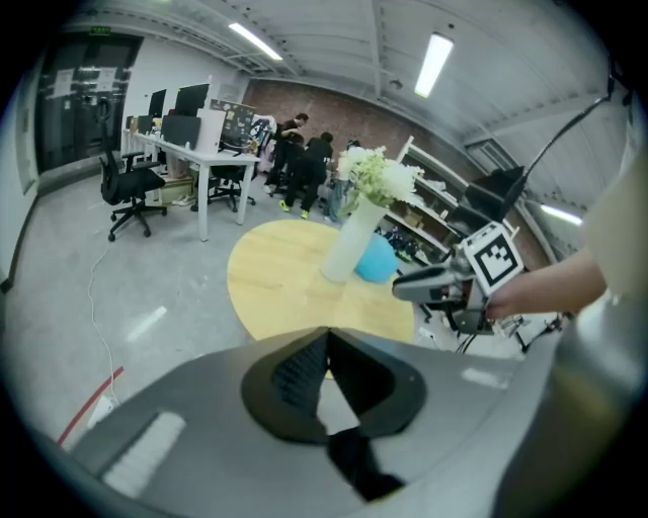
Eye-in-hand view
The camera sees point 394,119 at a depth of 93.5 inches.
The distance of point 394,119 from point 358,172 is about 141.4 inches.
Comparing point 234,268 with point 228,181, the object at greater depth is point 228,181.
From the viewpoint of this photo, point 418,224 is 107.7 inches away.
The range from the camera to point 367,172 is 10.6 inches.
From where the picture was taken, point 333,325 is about 12.4 inches away.
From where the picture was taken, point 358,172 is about 11.1 inches away.
